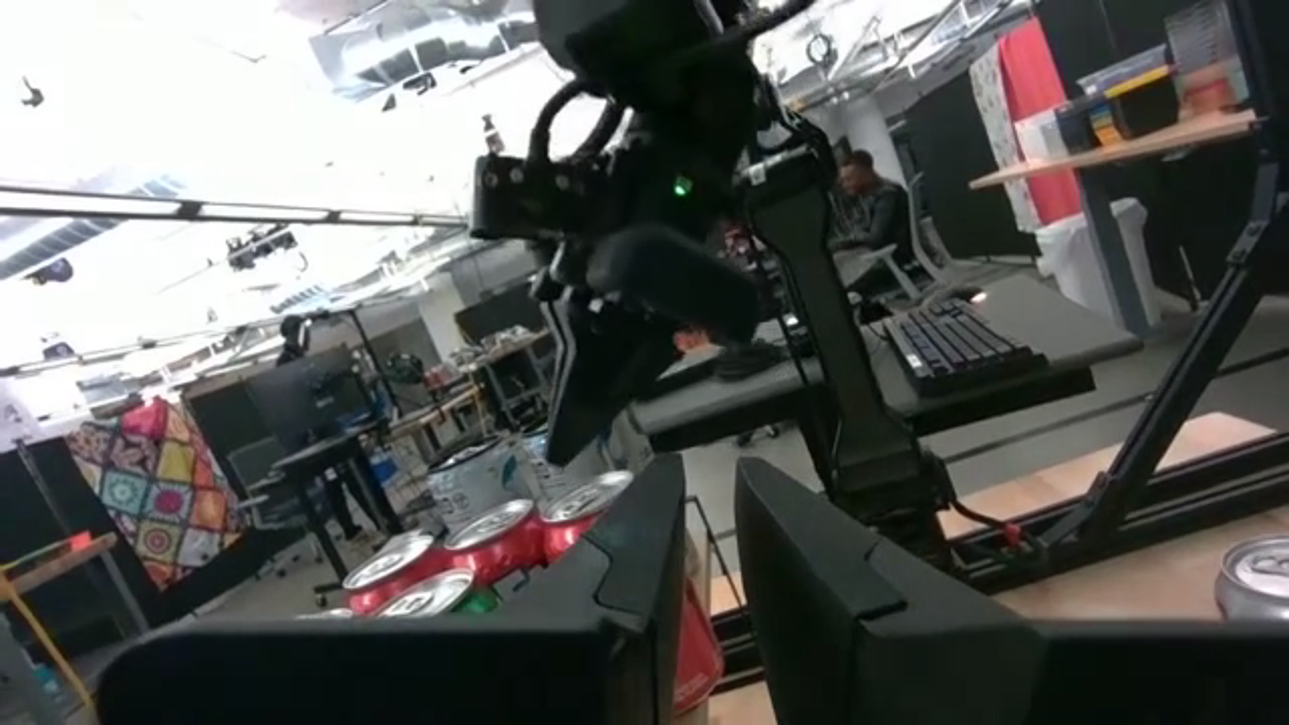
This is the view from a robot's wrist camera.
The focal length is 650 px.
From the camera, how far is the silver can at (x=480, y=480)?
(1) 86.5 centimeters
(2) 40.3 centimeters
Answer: (2)
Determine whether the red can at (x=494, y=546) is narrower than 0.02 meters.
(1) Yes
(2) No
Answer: (2)
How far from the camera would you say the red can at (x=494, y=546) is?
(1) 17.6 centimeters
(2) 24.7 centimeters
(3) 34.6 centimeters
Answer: (3)
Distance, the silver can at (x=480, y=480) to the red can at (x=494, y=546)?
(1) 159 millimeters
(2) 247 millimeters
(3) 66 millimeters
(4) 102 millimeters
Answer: (3)
